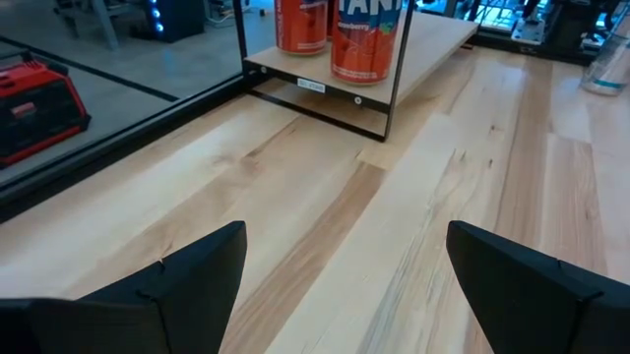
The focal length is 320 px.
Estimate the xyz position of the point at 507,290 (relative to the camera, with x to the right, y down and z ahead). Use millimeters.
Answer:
(47, 27, 78)

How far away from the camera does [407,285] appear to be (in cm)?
21.3

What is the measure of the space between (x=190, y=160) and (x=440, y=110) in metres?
0.308

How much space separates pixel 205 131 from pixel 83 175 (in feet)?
0.393

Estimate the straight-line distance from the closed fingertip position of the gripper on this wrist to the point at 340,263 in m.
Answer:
0.121

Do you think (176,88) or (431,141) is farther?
(176,88)

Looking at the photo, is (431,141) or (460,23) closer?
(431,141)

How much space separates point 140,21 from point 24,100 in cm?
188.5

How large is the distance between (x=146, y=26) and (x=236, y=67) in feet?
3.845

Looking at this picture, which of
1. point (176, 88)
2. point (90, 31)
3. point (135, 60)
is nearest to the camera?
point (176, 88)

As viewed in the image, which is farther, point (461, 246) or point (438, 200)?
point (438, 200)

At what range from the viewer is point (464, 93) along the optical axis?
1.491ft

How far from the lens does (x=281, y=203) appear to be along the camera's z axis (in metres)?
0.268

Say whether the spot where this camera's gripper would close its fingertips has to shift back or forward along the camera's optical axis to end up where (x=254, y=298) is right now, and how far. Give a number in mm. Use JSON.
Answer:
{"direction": "forward", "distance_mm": 91}

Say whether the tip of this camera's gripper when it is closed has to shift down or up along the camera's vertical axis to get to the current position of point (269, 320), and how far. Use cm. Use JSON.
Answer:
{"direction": "down", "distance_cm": 6.5}

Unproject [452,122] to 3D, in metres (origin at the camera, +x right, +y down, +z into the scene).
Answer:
(0.164, -0.071, 0.387)

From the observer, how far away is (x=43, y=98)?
1.488m

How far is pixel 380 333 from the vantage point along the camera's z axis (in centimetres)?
18.7

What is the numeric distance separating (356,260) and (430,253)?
0.184ft

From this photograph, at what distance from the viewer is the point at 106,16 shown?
2.560 m

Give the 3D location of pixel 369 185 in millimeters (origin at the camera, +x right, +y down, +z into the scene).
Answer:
(47, 5, 291)

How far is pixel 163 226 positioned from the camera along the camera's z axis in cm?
24.3

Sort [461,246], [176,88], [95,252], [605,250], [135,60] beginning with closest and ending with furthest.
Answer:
[461,246], [95,252], [605,250], [176,88], [135,60]

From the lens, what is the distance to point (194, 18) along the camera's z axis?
3040 mm

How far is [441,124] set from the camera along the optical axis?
15.11 inches

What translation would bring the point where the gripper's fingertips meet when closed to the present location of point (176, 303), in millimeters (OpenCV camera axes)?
(-39, 6, -46)

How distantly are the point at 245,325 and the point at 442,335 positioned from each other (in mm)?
117
